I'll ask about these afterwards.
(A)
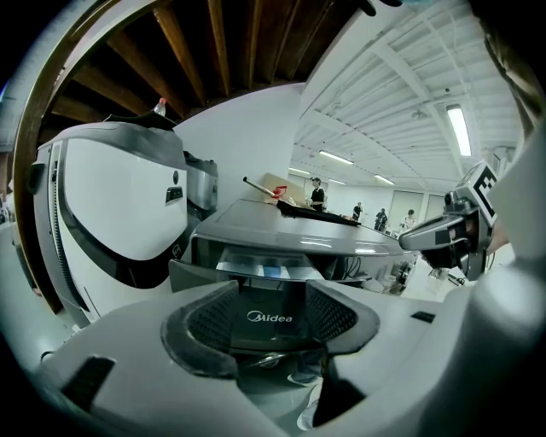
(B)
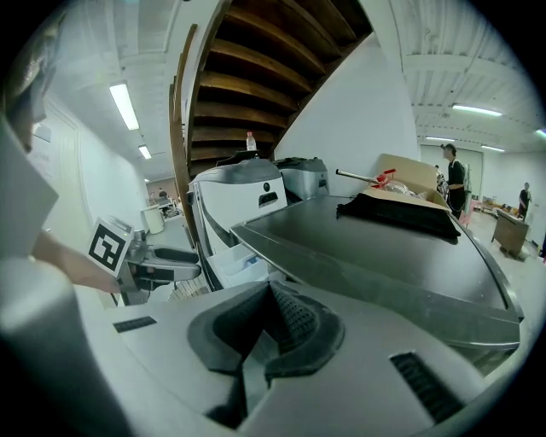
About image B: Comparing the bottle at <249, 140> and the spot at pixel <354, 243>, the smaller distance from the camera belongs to the spot at pixel <354, 243>.
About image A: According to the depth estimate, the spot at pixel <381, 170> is 3.5 metres from the camera.
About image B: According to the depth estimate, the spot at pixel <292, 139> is 1.5 metres from the camera.
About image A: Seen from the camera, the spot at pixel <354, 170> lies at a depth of 4.1 metres.
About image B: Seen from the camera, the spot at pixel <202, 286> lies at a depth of 0.8 metres.
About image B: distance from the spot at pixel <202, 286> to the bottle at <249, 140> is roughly 1.1 metres
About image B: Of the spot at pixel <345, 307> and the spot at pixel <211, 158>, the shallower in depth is the spot at pixel <345, 307>.
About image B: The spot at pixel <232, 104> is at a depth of 1.0 metres.
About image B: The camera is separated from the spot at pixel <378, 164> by 1.0 metres.
